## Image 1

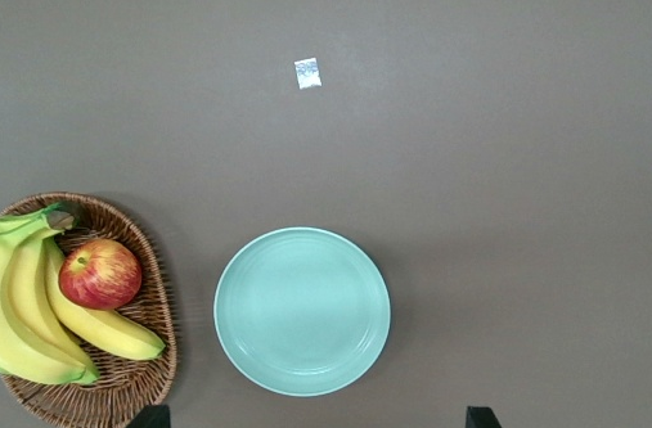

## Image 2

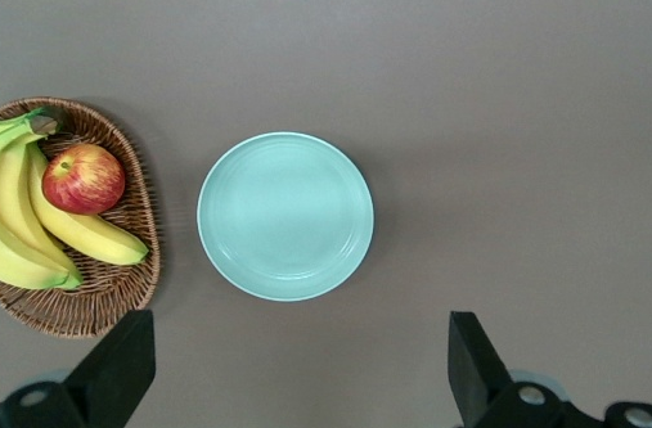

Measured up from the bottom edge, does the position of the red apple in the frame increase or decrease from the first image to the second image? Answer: increase
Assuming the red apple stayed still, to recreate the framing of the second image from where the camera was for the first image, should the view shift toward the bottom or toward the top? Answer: toward the bottom
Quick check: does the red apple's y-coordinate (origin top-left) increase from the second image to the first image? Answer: yes
